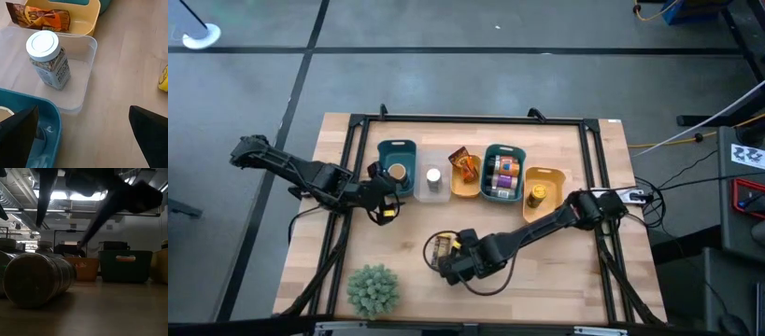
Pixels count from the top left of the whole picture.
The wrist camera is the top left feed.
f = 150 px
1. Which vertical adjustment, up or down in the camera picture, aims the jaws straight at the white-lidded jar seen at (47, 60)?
up
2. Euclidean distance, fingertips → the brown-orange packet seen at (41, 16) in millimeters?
251
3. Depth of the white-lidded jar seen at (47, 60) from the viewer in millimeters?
202
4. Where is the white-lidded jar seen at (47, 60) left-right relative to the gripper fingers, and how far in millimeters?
left 35
